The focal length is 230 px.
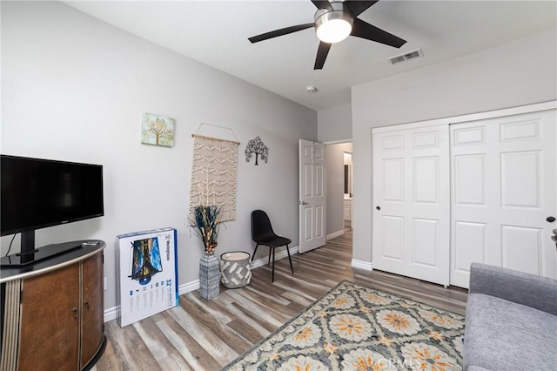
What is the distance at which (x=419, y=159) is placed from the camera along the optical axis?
9.97 ft

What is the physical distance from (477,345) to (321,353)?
99 centimetres

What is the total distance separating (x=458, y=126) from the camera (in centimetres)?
281

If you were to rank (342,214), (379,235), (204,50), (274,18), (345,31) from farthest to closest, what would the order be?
(342,214) → (379,235) → (204,50) → (274,18) → (345,31)

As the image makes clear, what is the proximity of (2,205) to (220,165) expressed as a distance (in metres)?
1.95

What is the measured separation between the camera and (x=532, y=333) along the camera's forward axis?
1214 mm

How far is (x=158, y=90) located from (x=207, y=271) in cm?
204

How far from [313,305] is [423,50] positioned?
305cm

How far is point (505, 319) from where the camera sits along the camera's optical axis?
133cm

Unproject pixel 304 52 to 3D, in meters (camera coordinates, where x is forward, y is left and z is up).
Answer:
(2.63, -0.29, 1.51)

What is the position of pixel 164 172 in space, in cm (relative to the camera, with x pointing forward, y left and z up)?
(254, 126, 14)

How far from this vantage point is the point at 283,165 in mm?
4016

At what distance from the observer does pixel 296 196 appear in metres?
4.34

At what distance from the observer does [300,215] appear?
4.14m

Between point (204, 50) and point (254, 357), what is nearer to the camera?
point (254, 357)

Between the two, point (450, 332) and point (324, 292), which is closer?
point (450, 332)

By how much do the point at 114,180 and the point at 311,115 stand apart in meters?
3.56

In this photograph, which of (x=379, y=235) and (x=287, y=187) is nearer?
(x=379, y=235)

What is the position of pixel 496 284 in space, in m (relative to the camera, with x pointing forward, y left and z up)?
(1.60, -1.51, -0.69)

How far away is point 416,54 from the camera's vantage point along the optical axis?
2680mm

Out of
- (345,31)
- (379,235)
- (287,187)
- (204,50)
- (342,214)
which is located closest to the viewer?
(345,31)

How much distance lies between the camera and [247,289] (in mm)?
2789

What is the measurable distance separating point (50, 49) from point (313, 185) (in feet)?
12.3
